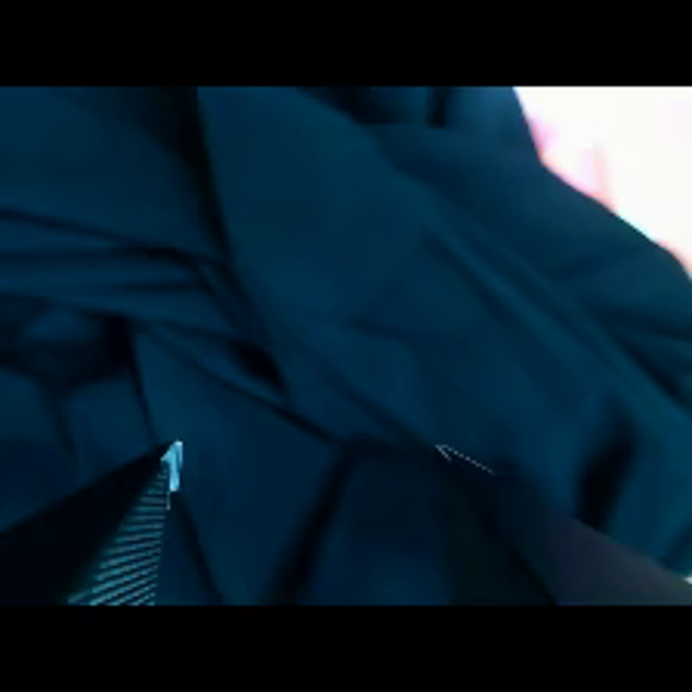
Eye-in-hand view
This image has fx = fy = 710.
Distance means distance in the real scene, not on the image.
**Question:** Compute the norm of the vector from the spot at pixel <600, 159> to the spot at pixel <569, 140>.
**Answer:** 0.6 inches

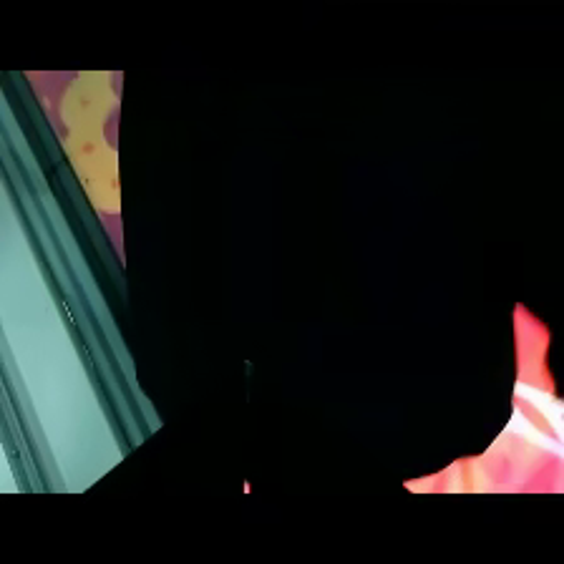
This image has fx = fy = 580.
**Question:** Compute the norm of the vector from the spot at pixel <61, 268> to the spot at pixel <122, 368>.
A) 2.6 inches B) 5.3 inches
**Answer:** B) 5.3 inches

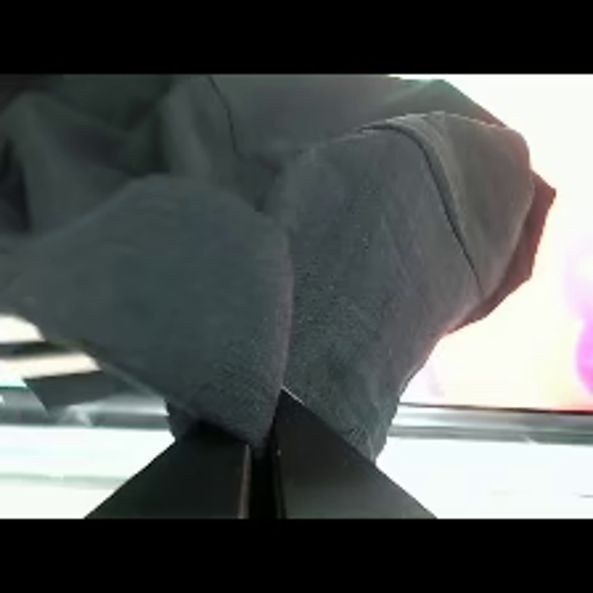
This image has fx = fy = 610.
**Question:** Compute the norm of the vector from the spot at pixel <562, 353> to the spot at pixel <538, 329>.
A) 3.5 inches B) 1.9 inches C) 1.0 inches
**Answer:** C) 1.0 inches

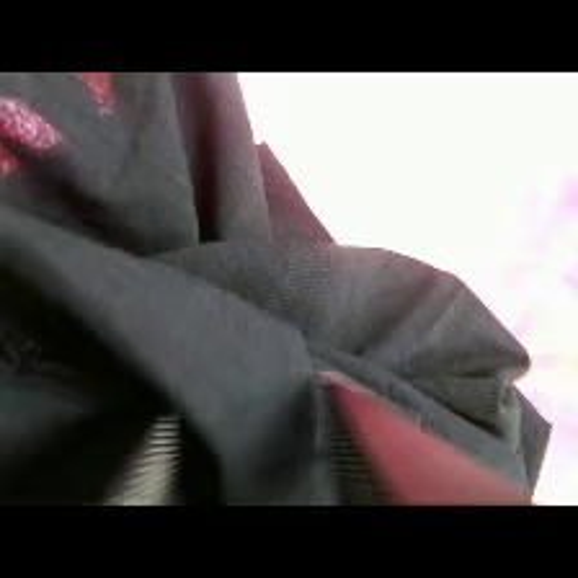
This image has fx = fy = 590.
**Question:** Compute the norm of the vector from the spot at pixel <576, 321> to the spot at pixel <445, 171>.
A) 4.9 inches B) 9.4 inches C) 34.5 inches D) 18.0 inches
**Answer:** A) 4.9 inches

